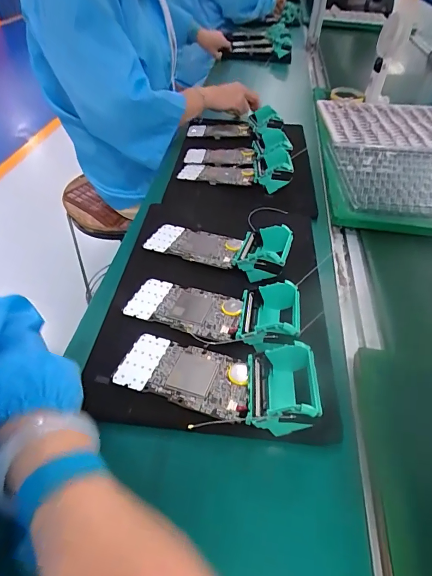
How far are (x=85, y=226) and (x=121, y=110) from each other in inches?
16.36

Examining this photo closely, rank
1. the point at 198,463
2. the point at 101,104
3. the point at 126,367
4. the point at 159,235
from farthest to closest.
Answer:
the point at 101,104, the point at 159,235, the point at 126,367, the point at 198,463

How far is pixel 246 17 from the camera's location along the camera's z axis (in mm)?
2197

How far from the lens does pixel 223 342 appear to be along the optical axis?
37.2 centimetres

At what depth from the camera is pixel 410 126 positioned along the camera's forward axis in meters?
0.851

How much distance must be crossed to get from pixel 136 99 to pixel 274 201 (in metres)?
0.333

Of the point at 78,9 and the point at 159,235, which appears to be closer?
the point at 159,235

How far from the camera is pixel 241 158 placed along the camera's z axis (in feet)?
2.276

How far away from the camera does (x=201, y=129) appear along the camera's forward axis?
80.0 cm

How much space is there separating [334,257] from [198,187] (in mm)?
271

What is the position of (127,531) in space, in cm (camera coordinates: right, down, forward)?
(-4.7, 13.0, 19.3)

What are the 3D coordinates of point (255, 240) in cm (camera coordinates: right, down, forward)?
(5.3, -6.4, 48.6)

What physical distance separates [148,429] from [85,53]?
26.17 inches

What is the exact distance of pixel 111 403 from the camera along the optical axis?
334 mm

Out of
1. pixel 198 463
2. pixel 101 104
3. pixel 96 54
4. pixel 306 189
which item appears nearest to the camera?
pixel 198 463

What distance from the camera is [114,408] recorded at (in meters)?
0.332

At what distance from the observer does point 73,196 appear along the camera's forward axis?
42.66 inches

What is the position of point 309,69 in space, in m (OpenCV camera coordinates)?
(0.358, -0.839, 1.382)

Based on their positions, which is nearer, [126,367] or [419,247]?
[126,367]

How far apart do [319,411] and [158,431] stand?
145 mm

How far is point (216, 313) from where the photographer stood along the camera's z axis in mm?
403

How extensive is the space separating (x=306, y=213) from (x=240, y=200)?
4.68 inches

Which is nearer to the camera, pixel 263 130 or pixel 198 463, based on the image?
pixel 198 463
